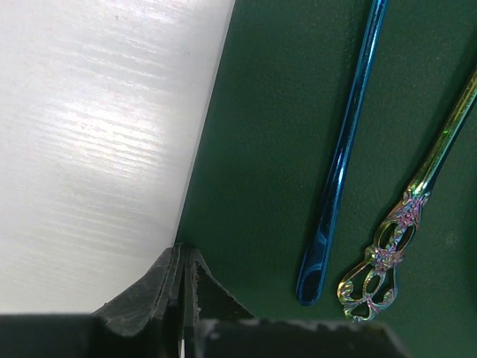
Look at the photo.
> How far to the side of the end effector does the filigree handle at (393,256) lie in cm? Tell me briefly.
My estimate is 8.2 centimeters right.
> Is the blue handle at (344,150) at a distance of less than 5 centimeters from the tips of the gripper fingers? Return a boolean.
False
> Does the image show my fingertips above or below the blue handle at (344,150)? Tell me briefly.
In the image, the fingertips are below the blue handle at (344,150).
